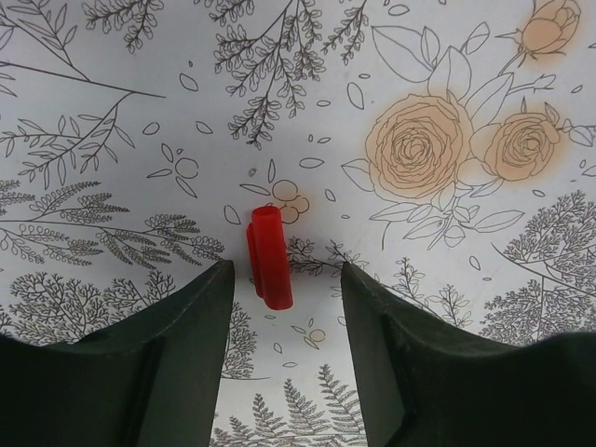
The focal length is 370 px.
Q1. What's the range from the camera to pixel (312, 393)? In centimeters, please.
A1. 18.5 cm, roughly.

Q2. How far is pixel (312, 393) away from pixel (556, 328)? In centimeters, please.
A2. Estimated: 12.4 cm.

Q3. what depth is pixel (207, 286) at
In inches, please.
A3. It's roughly 4.5 in from the lens.

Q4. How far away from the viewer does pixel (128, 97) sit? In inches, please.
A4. Pixel (128, 97) sits about 4.8 in away.

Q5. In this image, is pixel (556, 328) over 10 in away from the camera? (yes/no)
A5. No

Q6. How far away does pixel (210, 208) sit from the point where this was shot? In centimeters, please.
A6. 14.0 cm.

